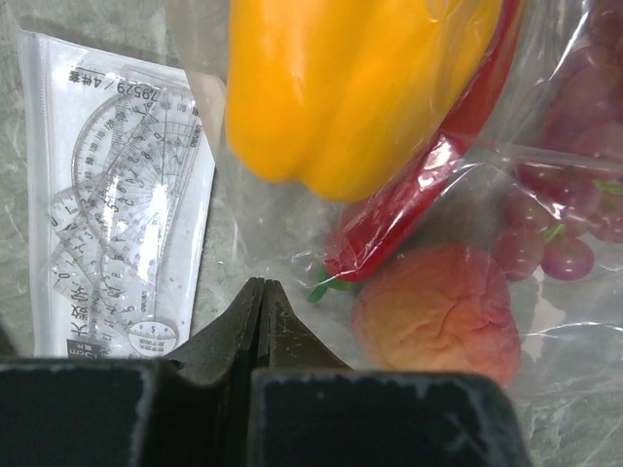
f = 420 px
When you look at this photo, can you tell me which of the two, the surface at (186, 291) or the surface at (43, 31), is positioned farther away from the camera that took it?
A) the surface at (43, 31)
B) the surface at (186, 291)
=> B
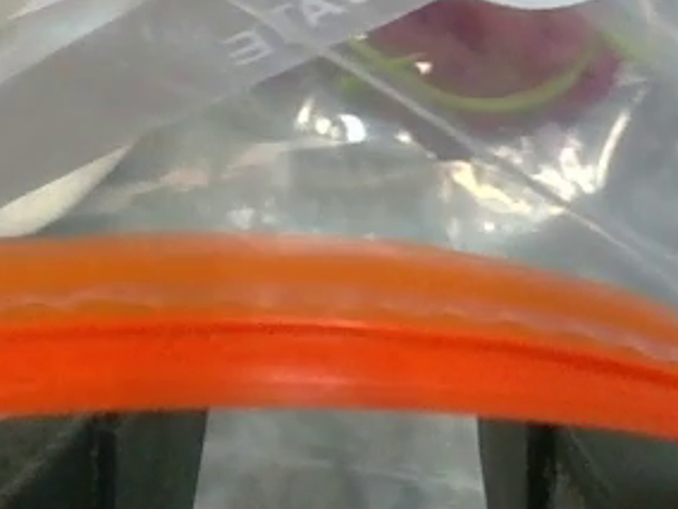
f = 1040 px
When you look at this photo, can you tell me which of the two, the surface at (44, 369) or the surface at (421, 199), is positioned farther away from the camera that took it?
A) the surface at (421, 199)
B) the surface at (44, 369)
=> A
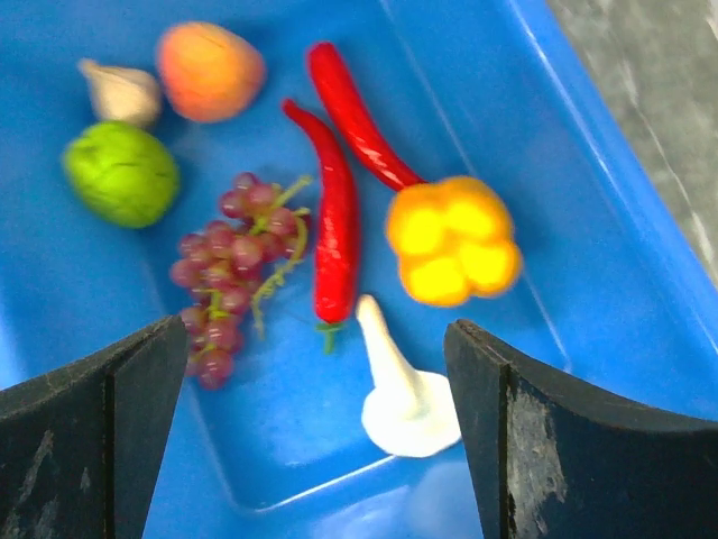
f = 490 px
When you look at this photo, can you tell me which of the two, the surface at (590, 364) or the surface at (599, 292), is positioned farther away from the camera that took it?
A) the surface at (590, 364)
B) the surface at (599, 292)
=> A
